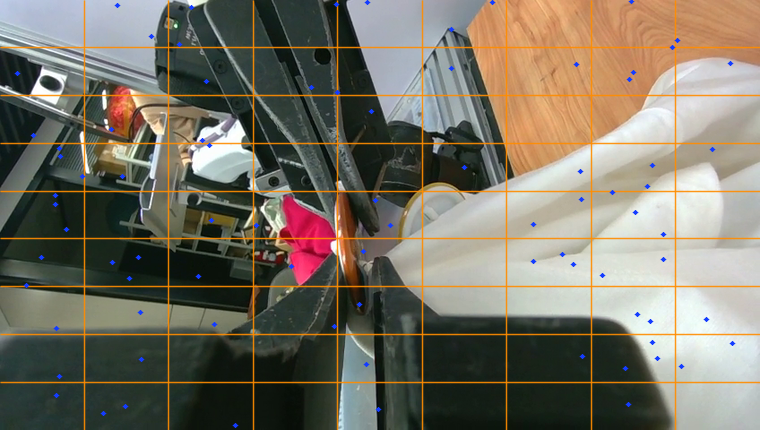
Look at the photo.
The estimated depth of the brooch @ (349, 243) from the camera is 12.6 centimetres.
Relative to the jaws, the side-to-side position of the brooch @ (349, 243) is 0.3 centimetres to the left.
